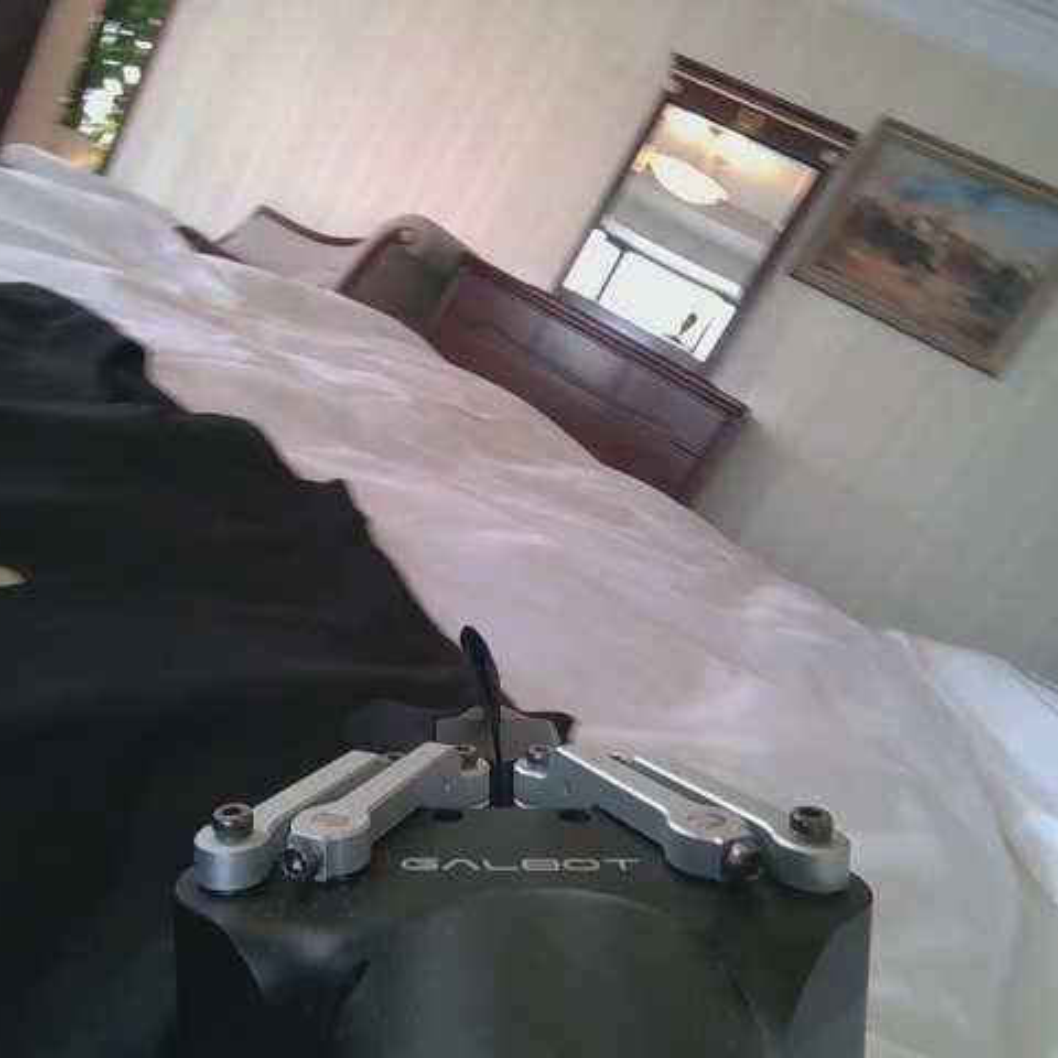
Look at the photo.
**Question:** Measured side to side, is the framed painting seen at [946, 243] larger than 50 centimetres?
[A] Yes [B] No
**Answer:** A

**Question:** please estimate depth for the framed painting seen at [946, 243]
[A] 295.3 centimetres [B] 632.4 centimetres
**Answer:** A

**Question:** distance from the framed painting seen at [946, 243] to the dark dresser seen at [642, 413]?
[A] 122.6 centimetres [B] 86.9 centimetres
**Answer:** A

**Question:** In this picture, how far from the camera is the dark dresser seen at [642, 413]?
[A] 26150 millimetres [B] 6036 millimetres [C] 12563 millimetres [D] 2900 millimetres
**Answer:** D

